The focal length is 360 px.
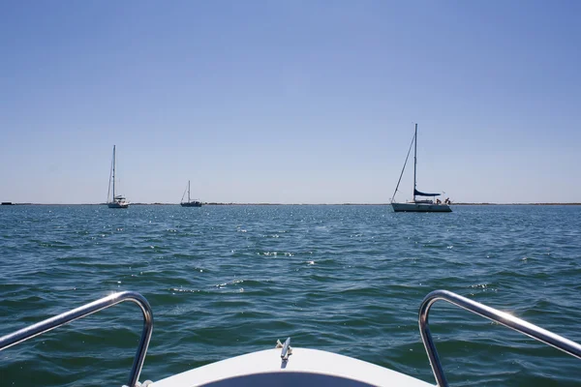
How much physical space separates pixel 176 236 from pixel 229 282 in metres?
11.7

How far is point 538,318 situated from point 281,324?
3810 millimetres

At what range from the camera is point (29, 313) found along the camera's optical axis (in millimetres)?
5379

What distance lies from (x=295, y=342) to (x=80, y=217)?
4693 centimetres

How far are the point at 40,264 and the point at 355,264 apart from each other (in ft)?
27.4

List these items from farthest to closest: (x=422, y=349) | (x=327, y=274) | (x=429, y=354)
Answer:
(x=327, y=274) > (x=422, y=349) > (x=429, y=354)

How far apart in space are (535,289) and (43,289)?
373 inches

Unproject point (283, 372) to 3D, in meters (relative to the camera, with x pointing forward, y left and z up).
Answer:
(2.07, 0.04, -1.02)

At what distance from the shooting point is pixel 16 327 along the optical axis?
4812mm

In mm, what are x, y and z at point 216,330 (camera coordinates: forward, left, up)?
(4762, 972, -1798)

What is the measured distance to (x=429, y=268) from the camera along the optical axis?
30.5ft

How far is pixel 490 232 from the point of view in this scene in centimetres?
2091

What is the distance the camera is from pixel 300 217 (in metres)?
49.1

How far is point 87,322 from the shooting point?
4.98 m

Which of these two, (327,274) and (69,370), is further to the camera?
(327,274)

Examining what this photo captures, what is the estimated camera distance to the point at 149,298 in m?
6.25

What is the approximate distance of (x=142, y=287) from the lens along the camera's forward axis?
7.05m

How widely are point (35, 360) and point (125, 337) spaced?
0.93 metres

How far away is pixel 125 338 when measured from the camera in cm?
447

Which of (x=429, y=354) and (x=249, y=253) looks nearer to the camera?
(x=429, y=354)

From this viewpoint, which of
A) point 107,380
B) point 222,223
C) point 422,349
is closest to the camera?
point 107,380

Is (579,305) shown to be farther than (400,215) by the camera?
No

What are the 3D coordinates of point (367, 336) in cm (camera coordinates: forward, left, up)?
(463, -98, -182)
